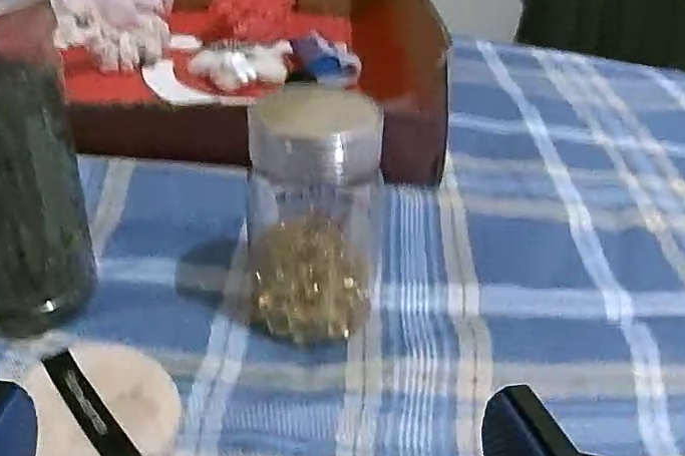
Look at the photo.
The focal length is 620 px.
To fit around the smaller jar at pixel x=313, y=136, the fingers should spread 0.04 meters.
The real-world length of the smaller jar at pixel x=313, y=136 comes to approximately 0.08 meters.
